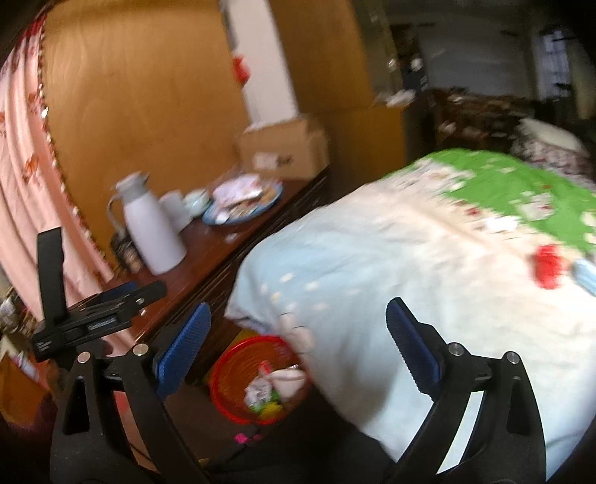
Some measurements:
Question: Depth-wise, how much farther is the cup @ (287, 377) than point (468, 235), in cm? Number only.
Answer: 13.0

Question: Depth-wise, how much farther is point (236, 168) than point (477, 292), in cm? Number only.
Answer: 94.4

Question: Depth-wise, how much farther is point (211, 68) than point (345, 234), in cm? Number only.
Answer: 50.2

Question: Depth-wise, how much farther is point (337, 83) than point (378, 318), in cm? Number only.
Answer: 63.5

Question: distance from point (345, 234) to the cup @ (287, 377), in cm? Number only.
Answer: 33.2

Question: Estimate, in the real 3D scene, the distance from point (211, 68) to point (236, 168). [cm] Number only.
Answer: 59.7

